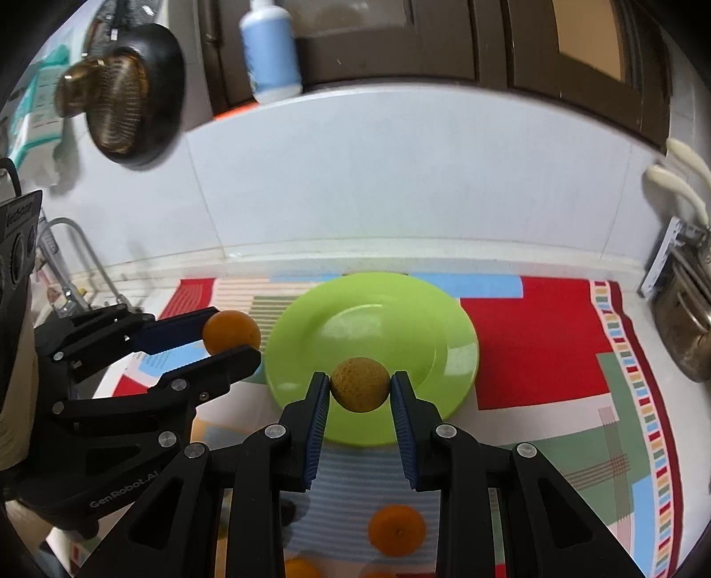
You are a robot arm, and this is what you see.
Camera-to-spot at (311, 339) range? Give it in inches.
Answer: 11.7
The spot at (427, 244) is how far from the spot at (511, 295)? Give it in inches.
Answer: 5.0
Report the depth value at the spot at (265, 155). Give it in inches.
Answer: 10.7
